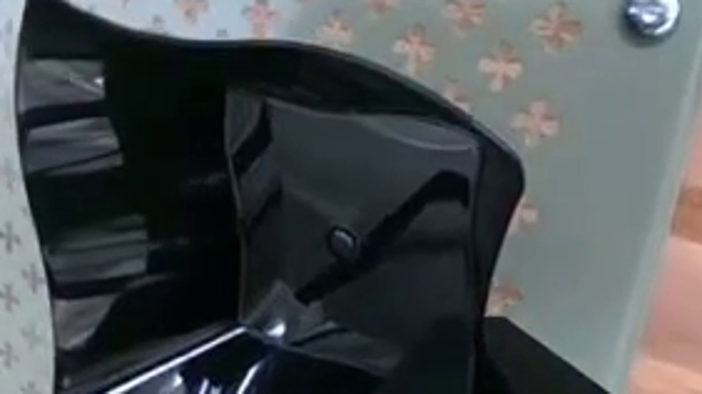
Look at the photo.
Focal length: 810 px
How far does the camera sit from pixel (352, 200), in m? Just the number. 0.134
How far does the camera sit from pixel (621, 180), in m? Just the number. 0.131
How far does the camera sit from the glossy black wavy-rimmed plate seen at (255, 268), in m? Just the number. 0.147
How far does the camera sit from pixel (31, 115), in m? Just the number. 0.163
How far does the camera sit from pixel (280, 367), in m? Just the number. 0.147
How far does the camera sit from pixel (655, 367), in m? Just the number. 0.268
